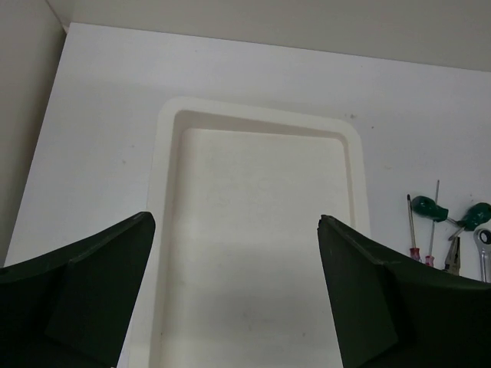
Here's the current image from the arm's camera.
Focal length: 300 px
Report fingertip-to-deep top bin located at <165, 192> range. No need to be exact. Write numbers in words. one hundred fifteen millimetres
